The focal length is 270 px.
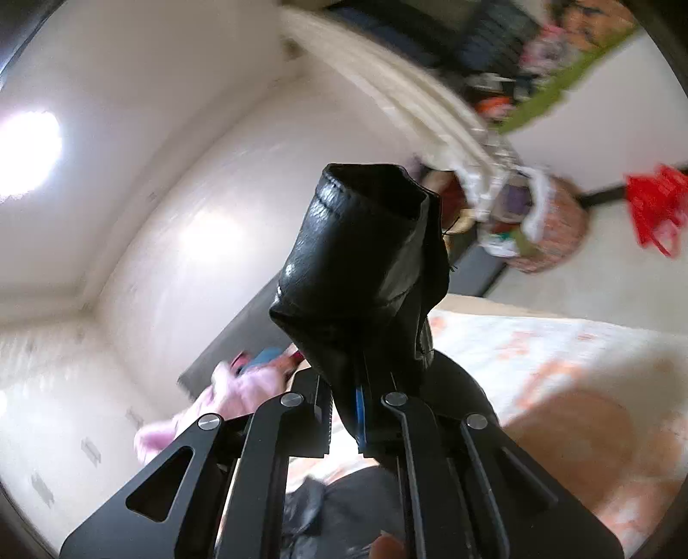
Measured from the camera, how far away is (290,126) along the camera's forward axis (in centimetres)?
227.4

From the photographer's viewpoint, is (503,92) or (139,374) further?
(139,374)

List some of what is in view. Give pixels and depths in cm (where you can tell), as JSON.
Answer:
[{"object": "red bag", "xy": [654, 206]}, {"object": "patterned basket", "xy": [550, 240], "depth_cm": 91.5}]

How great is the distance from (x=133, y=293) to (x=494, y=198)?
3.38 m

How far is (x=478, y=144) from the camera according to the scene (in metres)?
1.23

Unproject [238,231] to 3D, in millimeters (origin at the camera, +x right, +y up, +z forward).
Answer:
(-959, 473, 2279)

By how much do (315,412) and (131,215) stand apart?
3.08m

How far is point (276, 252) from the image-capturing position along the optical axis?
227.5 centimetres

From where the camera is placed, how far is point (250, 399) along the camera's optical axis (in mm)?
1145

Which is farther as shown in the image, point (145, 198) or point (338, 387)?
point (145, 198)

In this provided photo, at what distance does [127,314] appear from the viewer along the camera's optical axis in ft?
7.42

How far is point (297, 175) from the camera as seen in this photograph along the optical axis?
7.481 feet

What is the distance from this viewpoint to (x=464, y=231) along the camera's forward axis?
1.41 m

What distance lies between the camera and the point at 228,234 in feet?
7.47

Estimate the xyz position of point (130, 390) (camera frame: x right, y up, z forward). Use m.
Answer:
(-2.401, -1.230, 2.075)

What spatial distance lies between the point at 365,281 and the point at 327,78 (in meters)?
2.80

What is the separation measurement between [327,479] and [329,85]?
115.36 inches
